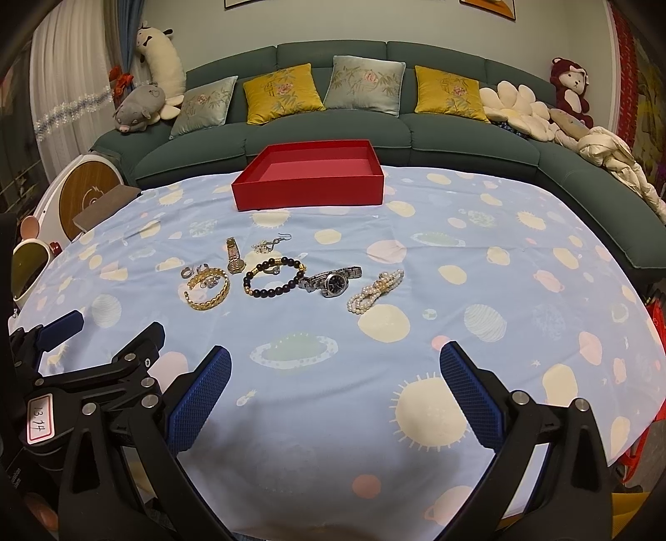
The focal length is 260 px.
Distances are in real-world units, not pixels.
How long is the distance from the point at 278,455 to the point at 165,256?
314 millimetres

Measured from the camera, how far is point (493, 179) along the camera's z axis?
1.575 ft

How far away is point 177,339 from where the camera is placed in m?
0.219

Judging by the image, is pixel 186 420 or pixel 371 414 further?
pixel 371 414

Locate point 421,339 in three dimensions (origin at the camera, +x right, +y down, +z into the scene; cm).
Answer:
(7.8, 6.1, 21.1)

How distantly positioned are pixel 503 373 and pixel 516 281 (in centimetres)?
13.1

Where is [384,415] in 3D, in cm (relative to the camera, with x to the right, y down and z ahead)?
(3.7, 10.6, 16.4)

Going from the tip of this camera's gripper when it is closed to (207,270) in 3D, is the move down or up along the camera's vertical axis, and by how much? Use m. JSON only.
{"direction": "up", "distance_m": 0.036}

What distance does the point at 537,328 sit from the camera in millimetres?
201

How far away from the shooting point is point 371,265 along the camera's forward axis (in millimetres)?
286

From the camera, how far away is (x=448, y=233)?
0.327 meters

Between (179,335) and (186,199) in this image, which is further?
(186,199)

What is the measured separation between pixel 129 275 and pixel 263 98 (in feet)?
4.180

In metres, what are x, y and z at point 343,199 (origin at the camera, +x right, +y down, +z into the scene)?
(0.015, -0.109, 0.383)

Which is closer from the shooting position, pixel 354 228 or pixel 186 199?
pixel 354 228

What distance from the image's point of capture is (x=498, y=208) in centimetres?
37.8

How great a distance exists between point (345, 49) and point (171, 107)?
118.2cm

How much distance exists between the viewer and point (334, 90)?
3.805ft

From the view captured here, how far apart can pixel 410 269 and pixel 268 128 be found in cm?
103.8

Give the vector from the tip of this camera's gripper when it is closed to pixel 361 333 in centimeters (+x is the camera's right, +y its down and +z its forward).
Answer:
(2.4, 2.0, 9.2)

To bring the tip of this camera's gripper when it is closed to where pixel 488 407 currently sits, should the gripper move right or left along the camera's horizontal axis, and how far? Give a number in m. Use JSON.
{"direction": "right", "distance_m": 0.049}

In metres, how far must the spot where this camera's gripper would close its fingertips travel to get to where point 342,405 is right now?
0.078

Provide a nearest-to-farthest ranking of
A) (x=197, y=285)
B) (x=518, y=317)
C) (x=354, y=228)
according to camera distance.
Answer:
(x=518, y=317), (x=197, y=285), (x=354, y=228)

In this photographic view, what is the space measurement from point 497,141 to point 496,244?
37.05 inches

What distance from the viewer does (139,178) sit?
1023 mm

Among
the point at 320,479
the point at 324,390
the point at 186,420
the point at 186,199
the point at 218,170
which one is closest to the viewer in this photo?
the point at 186,420

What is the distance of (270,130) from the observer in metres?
0.989
